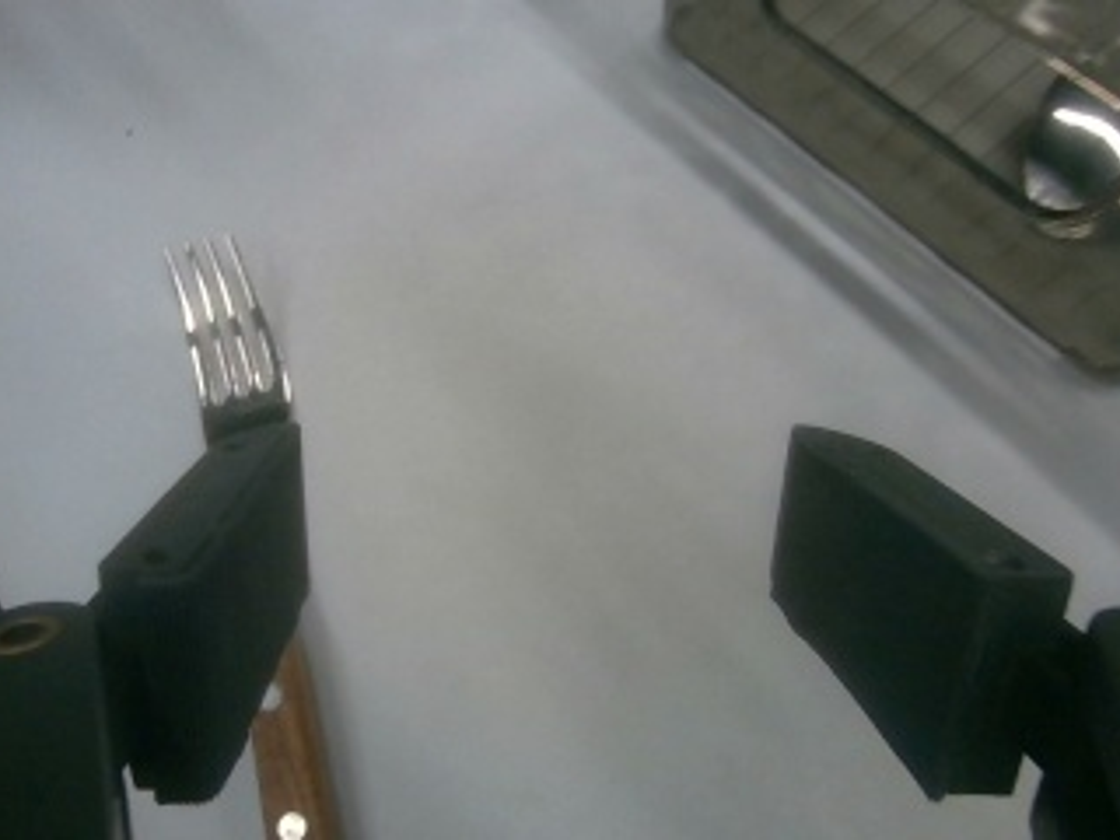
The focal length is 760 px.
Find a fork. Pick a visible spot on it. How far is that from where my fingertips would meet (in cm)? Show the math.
Where the fingertips would meet: at (531, 478), depth ≈ 11.2 cm
Fork: at (243, 386), depth ≈ 20.2 cm
Forward = object depth − fingertip depth = 20.2 − 11.2 = 9.0 cm
Right of the fingertips ≈ -6.9 cm
Down from the fingertips ≈ -1.8 cm
Straight-line distance = √(forward² + right² + down²) = √(9.0² + (-6.9)² + (-1.8)²) = 11.5 cm
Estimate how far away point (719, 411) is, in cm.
18.3
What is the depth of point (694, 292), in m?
0.192
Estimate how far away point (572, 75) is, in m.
0.217
